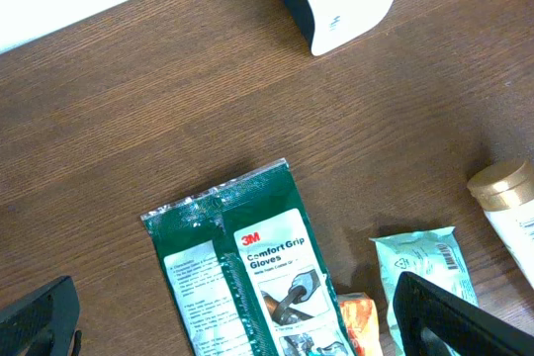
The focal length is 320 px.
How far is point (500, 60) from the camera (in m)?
0.327
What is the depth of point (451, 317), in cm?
7.0
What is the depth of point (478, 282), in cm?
29.7
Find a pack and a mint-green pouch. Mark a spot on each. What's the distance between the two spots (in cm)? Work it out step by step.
Pack: pixel (242, 265), depth ~ 27.3 cm
Mint-green pouch: pixel (422, 252), depth ~ 27.5 cm
Gap across the image ~ 15.6 cm
Depth gap = 27.5 - 27.3 = 0.2 cm
Distance = sqrt(gap across the image**2 + depth gap**2) = sqrt(15.6**2 + 0.2**2) = 15.6 cm
